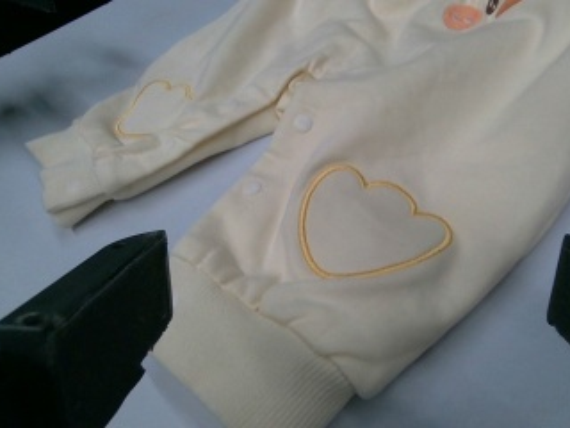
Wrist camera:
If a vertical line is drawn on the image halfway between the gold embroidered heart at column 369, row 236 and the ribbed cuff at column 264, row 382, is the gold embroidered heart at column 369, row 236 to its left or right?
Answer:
Right
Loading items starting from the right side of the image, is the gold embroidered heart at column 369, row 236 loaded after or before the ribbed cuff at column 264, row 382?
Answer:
Before
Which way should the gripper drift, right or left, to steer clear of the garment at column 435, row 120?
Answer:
Left
